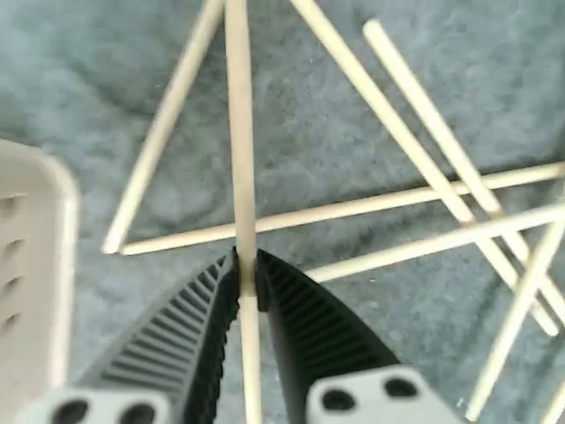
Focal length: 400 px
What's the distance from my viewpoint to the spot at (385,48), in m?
0.14 meters

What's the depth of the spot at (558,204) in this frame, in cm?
15 centimeters

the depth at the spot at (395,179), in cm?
15 centimeters

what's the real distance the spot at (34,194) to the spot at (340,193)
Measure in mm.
117 millimeters

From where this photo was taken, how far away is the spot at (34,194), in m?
0.15 meters

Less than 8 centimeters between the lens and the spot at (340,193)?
No

